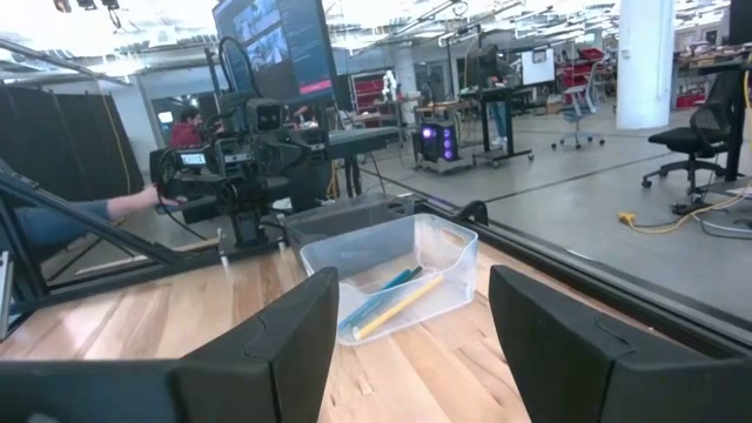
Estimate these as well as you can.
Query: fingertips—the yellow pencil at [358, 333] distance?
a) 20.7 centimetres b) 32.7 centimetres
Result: b
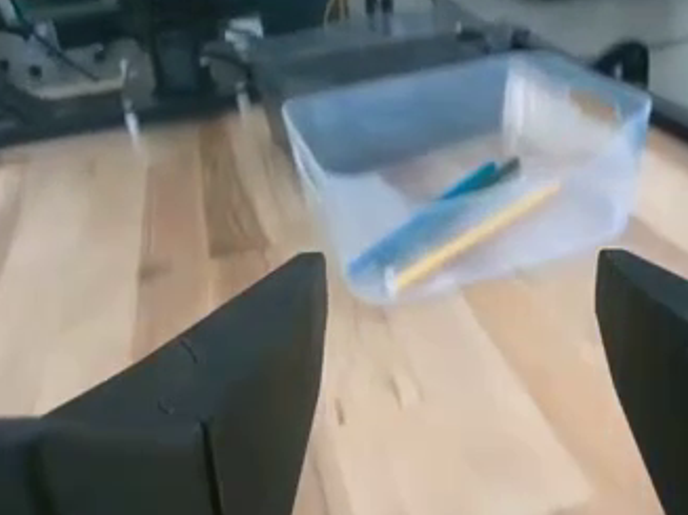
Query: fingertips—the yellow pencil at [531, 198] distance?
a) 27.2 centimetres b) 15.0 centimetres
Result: a
